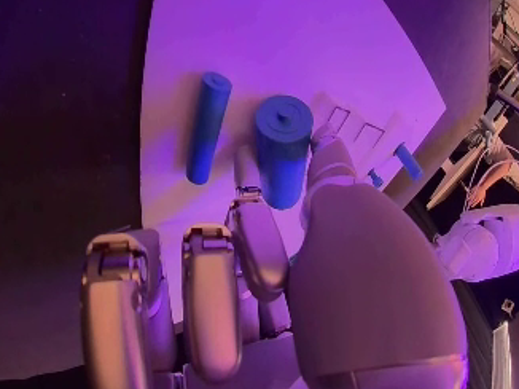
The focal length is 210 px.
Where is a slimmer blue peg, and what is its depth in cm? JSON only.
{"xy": [207, 125], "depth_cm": 10.1}
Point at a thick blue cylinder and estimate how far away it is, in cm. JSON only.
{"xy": [284, 149], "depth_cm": 11.7}
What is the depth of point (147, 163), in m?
0.104
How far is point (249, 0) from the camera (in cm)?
7.9
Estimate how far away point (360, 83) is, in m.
0.155
